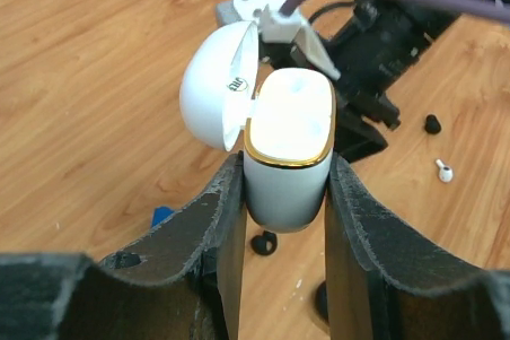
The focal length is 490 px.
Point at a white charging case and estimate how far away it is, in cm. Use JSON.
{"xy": [284, 119], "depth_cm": 12.3}
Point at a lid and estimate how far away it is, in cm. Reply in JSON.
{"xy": [218, 83], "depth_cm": 11.2}
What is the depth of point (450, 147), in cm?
59.9
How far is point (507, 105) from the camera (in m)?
0.67
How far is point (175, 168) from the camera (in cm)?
49.0
